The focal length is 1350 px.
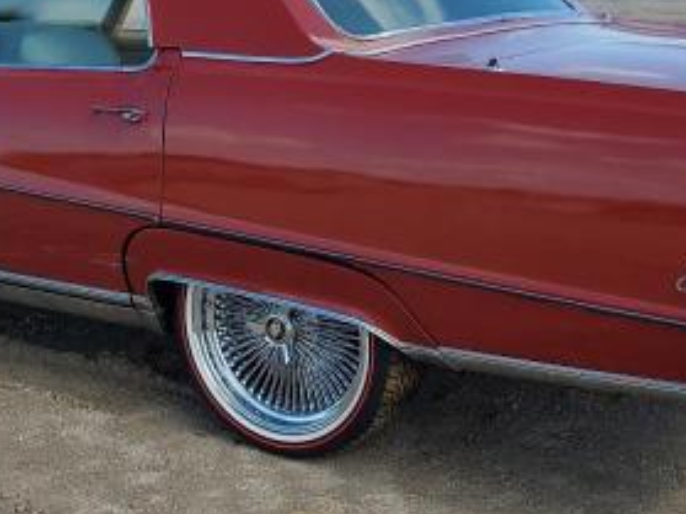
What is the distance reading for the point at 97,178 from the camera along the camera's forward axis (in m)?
3.80

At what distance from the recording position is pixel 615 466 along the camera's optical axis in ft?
12.3

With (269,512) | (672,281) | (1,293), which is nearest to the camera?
(672,281)

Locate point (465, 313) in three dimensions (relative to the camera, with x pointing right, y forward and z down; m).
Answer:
(0.29, 3.24, 0.13)

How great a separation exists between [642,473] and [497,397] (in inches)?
25.6

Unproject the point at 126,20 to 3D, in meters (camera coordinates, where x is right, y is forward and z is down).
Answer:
(-0.64, 3.95, -0.69)

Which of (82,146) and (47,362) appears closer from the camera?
(82,146)

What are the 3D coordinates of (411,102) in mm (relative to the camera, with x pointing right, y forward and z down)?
(163, 3232, -369)

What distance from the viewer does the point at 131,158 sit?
3.72 m

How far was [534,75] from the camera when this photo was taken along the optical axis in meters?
3.17

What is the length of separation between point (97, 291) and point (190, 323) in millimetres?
307

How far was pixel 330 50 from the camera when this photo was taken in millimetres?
3459

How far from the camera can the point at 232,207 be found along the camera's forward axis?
353cm

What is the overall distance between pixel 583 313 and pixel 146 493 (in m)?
1.28

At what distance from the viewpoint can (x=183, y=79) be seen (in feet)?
12.0

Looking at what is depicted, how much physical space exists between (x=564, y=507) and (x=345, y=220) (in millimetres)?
943

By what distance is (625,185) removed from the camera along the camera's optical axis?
293 centimetres

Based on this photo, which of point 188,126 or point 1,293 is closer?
point 188,126

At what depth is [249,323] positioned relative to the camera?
3.83 metres

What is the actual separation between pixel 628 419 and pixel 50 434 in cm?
171

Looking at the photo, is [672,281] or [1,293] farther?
[1,293]

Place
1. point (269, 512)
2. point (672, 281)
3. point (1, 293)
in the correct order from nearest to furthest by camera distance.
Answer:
point (672, 281) → point (269, 512) → point (1, 293)

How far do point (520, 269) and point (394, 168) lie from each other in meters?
0.39
